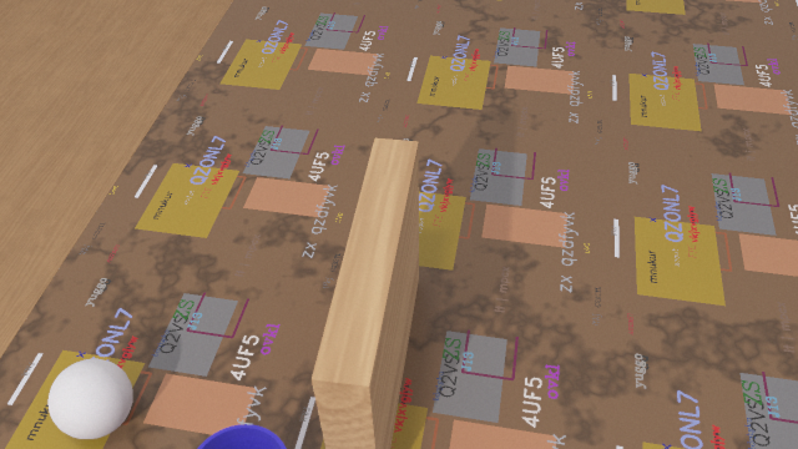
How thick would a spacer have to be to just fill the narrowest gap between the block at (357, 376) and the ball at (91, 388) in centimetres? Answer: 11.9 cm
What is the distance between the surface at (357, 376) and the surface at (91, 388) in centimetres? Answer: 16.9 cm
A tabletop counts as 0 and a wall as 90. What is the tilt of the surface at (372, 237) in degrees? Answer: 0 degrees
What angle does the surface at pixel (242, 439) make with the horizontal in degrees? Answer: 90 degrees
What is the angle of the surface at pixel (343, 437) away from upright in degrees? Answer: 0 degrees
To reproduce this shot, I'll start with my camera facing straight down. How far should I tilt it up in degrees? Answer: 43 degrees
